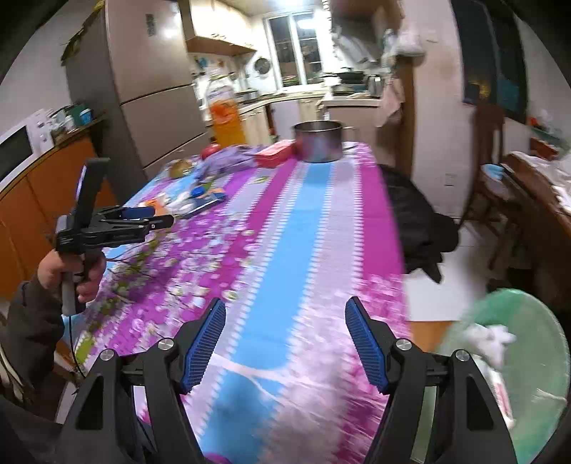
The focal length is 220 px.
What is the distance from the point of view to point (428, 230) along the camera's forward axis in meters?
1.09

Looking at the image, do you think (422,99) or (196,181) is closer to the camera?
(196,181)

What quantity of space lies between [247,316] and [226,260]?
9.8cm

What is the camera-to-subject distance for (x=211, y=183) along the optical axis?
1.705ft

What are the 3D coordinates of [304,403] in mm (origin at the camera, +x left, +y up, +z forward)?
(-17, -141, 156)

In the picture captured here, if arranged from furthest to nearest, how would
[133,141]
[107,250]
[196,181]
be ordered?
1. [133,141]
2. [196,181]
3. [107,250]

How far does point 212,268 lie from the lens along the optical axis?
296 millimetres

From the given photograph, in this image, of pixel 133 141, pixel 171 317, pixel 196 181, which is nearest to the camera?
pixel 171 317

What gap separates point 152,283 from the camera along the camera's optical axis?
0.950 ft

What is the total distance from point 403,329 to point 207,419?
0.21 metres

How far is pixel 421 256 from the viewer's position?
3.462ft

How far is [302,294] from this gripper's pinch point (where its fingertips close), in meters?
0.12

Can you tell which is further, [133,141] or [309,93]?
[309,93]

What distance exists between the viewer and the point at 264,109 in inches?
90.09

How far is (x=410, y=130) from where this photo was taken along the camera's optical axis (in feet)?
3.39

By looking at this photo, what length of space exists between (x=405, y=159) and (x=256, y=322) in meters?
1.47

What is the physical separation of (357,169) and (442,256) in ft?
3.44

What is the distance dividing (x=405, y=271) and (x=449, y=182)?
74.4 centimetres

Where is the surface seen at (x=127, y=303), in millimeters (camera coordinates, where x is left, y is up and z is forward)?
(244, -91, 266)

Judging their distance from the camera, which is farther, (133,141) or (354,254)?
(133,141)

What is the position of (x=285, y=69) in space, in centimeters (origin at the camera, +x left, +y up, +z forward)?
(-0.2, 263.6, 255.5)

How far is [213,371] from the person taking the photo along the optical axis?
18.6 centimetres

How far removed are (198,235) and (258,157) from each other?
274 mm

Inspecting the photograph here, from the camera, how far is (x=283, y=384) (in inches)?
6.71

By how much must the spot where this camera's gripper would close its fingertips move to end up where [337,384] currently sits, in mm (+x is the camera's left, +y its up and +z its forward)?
(-46, -89, 35)

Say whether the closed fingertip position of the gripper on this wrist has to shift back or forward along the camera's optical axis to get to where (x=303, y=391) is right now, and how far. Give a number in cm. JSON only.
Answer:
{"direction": "forward", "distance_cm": 3.5}

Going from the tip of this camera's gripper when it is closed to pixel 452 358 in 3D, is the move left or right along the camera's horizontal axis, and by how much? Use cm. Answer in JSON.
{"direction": "right", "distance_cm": 6.9}
